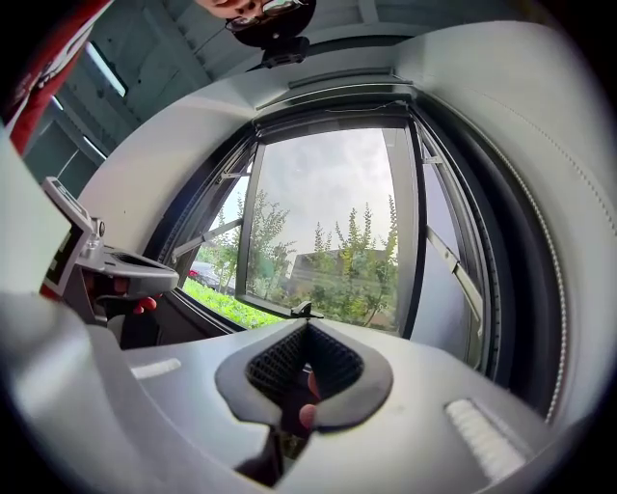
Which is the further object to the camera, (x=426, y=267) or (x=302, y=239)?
(x=302, y=239)

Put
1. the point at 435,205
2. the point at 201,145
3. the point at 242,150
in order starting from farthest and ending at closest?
the point at 242,150 → the point at 201,145 → the point at 435,205

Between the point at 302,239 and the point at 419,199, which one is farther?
the point at 302,239

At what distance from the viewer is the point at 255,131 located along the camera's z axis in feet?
1.869

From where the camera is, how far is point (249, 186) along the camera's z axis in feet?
1.974

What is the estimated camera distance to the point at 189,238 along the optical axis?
39.8 cm

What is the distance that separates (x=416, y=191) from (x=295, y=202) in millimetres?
424

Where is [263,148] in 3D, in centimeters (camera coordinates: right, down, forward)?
(-21.4, -48.6, 62.5)

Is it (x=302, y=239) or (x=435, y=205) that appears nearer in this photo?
(x=435, y=205)

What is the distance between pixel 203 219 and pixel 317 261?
17.16 inches

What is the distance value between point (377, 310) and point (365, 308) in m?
0.040

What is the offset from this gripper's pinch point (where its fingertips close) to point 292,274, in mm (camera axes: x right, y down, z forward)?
(-49, 53, 443)

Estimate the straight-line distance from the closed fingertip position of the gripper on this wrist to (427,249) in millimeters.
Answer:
413

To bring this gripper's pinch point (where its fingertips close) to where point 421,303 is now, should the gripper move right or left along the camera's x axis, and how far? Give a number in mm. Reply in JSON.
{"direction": "right", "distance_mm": 334}

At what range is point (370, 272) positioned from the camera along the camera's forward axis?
45.4cm

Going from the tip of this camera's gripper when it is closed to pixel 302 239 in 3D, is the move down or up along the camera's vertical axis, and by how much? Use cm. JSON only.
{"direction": "up", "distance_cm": 7.9}

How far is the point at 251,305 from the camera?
567 millimetres

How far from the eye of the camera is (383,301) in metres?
0.436

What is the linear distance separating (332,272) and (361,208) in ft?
0.790

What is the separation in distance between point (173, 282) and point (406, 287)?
540 millimetres

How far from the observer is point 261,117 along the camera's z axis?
0.543 m

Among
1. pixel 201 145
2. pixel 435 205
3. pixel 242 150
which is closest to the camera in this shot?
pixel 435 205

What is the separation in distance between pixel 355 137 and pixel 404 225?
0.388 meters

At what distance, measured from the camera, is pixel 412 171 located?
394 millimetres

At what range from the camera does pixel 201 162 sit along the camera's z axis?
407 millimetres

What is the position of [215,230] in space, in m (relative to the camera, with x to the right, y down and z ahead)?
(-0.346, -0.063, 0.497)

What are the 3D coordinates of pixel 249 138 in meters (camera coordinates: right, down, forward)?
(-0.261, -0.488, 0.544)
